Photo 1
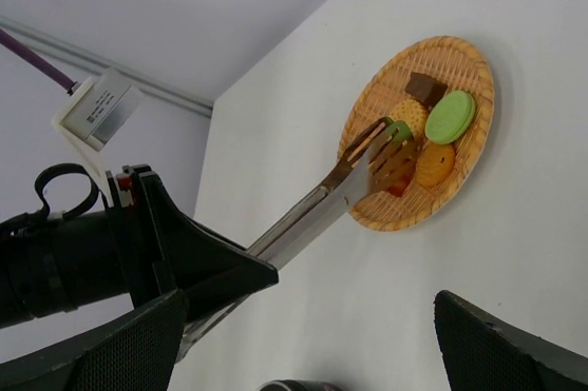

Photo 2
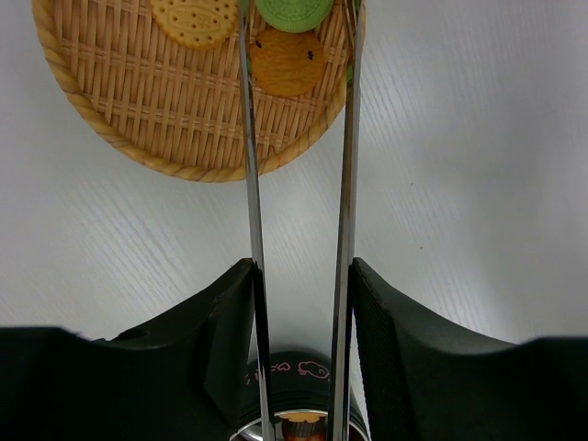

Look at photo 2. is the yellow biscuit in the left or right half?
Left.
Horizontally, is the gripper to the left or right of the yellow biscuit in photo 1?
Left.
